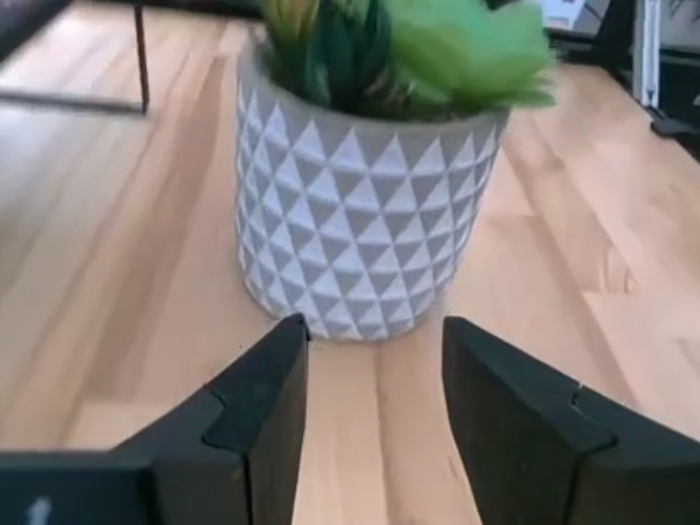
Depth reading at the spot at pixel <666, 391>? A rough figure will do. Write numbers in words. three hundred six millimetres
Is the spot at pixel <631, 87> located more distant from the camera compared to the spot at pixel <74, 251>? yes
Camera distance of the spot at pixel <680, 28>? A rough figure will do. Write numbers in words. three thousand eight hundred one millimetres
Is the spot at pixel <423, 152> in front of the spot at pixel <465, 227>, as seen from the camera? yes
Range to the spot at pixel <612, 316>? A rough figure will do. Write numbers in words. three hundred forty-five millimetres
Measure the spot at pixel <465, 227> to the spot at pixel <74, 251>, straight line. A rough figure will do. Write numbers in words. two hundred twenty millimetres
